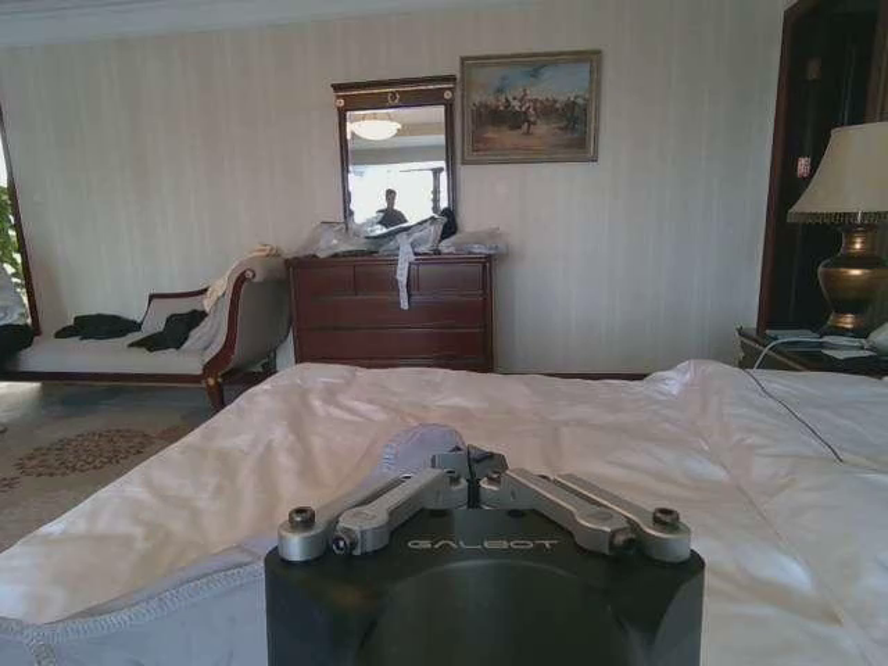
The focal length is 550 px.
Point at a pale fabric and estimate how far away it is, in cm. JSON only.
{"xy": [787, 523], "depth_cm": 71.0}
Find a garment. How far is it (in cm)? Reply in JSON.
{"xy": [264, 250], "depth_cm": 302.1}
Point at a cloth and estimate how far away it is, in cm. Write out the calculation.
Pixel: (90, 326)
Endpoints: (64, 326), (139, 326)
Size in the image = 139 - 64 = 75 px
Physical size ≈ 48.2 cm
Distance = focal length · physical size / size in the image = 550 · 48.2 / 75 = 353.5 cm
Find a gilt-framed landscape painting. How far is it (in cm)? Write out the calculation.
Pixel: (529, 103)
Endpoints: (462, 108), (597, 105)
Size in the image = √((597 - 462)² + (108 - 105)²) = 135 px
Physical size ≈ 78.8 cm
Distance = focal length · physical size / size in the image = 550 · 78.8 / 135 = 321.0 cm
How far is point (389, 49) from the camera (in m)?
3.267
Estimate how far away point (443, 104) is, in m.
3.241
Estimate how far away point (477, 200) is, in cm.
336.9
